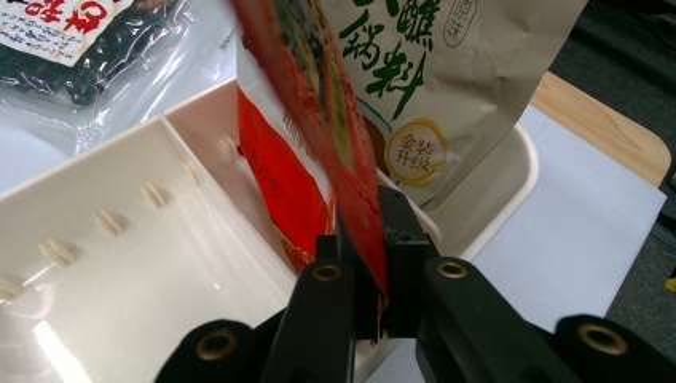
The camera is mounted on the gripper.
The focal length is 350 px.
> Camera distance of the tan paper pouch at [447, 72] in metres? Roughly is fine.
0.13 m
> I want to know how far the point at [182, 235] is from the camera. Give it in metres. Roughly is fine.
0.19 m
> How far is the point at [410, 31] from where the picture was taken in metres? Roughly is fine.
0.13 m
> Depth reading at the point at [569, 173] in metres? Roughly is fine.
0.24 m
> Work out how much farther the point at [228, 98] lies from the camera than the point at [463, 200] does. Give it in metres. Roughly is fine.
0.05 m
